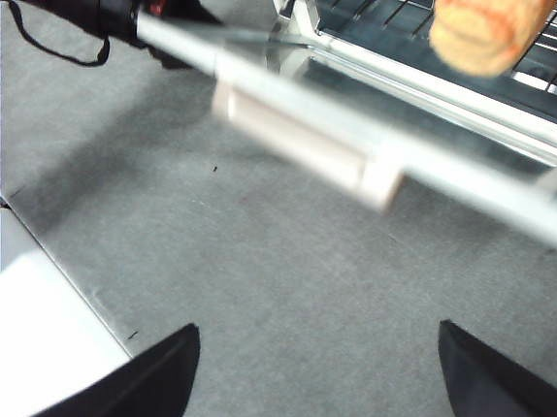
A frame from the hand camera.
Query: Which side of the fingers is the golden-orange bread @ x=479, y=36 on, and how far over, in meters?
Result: 0.092 meters to the right
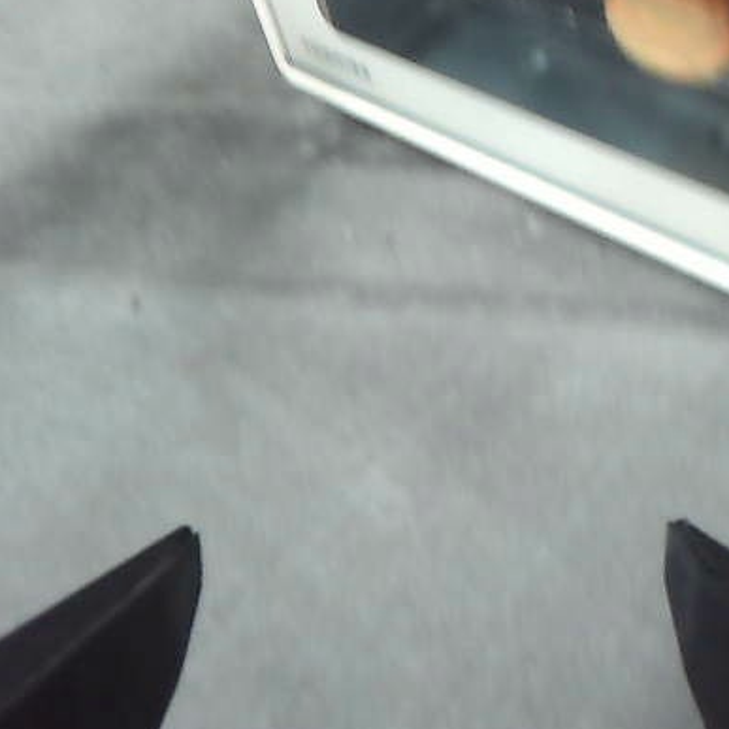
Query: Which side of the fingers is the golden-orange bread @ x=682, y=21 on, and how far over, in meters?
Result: 0.078 meters to the right
